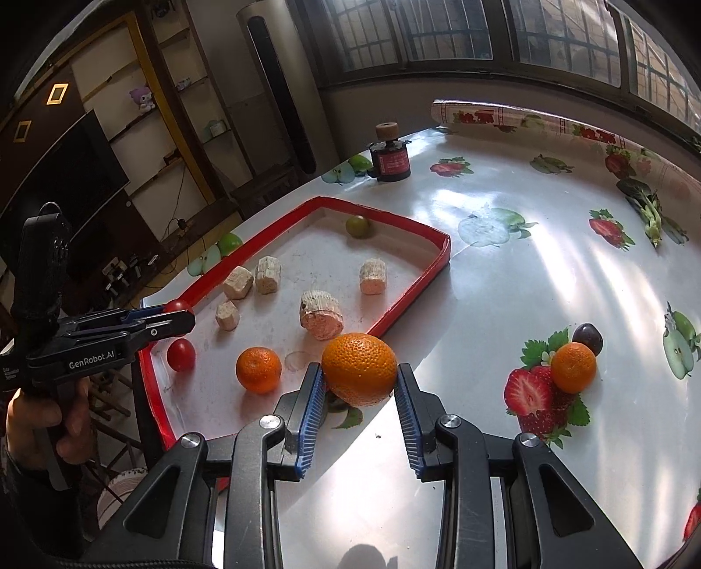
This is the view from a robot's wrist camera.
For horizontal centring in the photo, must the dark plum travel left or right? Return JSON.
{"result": "left"}

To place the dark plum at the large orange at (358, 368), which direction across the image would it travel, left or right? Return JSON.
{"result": "left"}

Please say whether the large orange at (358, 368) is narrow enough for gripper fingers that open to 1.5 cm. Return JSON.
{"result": false}

